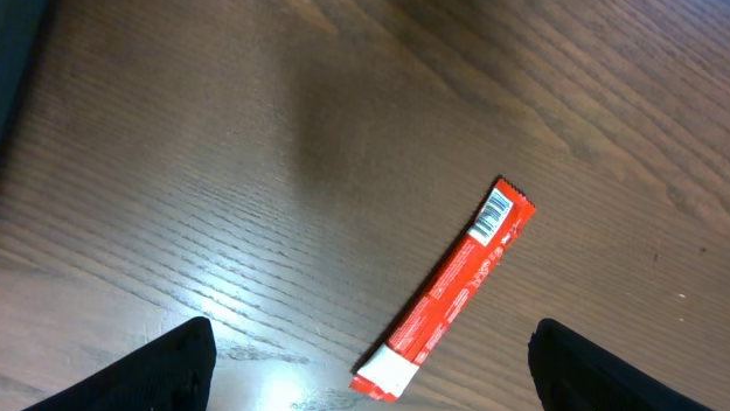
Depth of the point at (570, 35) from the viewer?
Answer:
9.1 inches
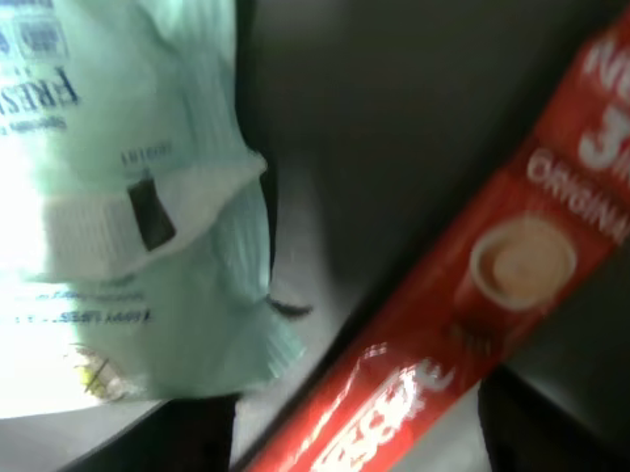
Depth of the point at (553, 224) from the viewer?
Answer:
2.5 inches
